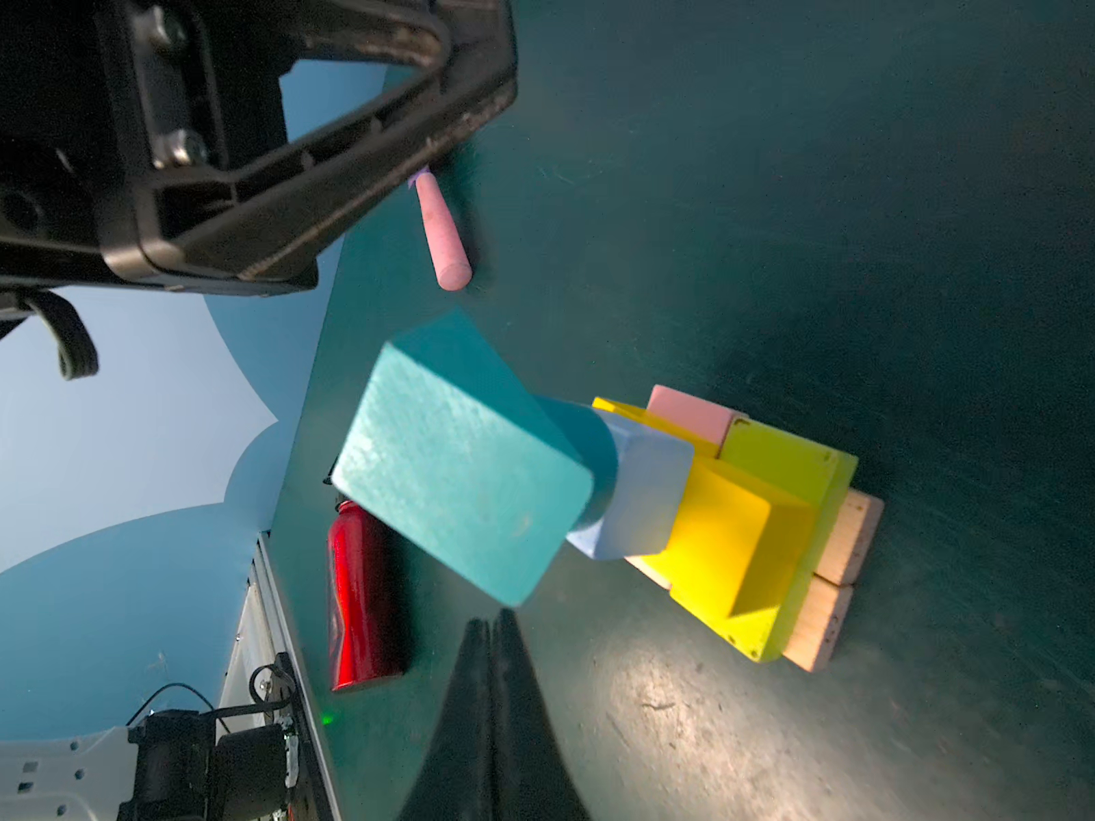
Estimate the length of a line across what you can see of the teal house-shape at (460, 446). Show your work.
Actual size ≈ 4.2 cm
Edge pixels: (369, 378), (572, 531)
Size in the image = sqrt((572 - 369)^2 + (531 - 378)^2) = 254 px
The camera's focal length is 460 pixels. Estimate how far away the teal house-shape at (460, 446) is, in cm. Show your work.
Distance = focal length * actual size / size in the image = 460 * 4.2 / 254 = 7.6 cm
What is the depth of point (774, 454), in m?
0.134
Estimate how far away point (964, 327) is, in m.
0.128
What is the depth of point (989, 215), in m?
0.128
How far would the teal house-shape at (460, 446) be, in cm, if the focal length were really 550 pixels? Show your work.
Distance = focal length * actual size / size in the image = 550 * 4.2 / 254 = 9.1 cm
